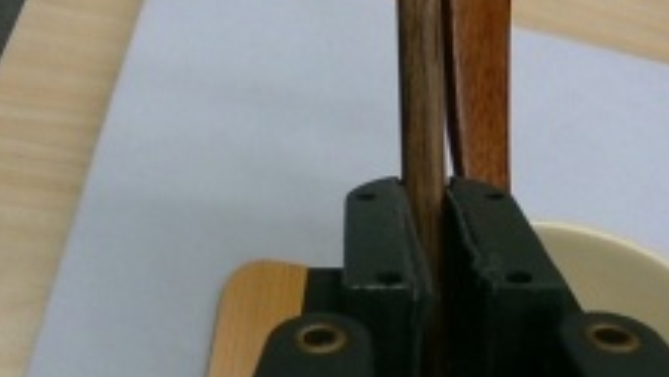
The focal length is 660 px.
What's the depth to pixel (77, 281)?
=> 7 inches
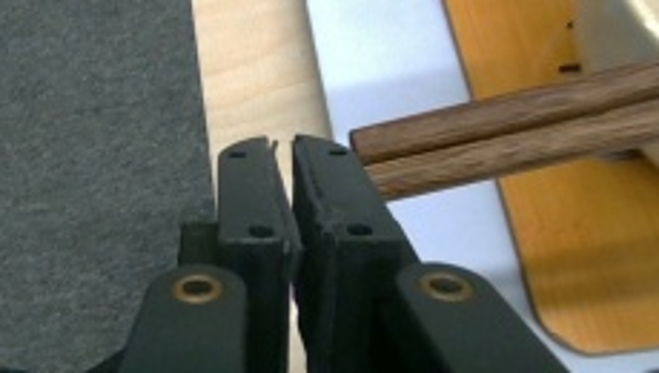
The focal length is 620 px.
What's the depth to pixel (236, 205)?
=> 3 inches
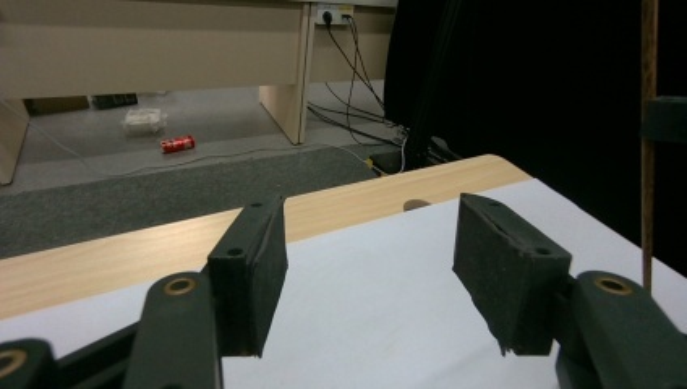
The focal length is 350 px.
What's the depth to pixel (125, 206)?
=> 52 inches
